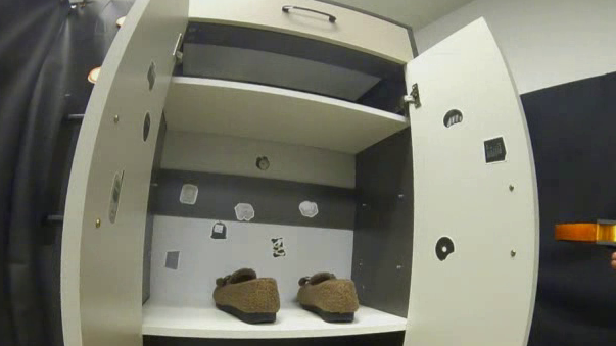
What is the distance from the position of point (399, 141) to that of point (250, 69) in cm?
39.6

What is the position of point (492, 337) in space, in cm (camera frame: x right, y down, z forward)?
(25.3, 22.5, 32.7)

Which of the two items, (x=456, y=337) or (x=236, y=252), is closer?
(x=456, y=337)

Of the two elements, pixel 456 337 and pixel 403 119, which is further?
pixel 403 119

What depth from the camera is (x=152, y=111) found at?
1.274ft

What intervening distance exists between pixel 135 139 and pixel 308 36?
1.479ft

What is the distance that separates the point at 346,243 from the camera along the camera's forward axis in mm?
798

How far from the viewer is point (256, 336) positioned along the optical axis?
41.8 cm

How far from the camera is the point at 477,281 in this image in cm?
39.0

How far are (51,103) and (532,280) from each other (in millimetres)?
1110

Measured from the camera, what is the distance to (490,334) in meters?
0.33

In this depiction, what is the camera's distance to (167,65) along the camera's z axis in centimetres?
43.8

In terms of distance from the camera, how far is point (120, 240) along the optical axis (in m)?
0.28

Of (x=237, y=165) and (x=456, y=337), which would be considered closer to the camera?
(x=456, y=337)

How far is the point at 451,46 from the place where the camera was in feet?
1.75

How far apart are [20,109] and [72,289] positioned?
2.540 ft

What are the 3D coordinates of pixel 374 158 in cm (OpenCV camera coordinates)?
(15.8, -4.3, 77.1)

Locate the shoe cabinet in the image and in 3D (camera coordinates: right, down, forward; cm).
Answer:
(281, 175), at (-6.3, 0.5, 78.9)
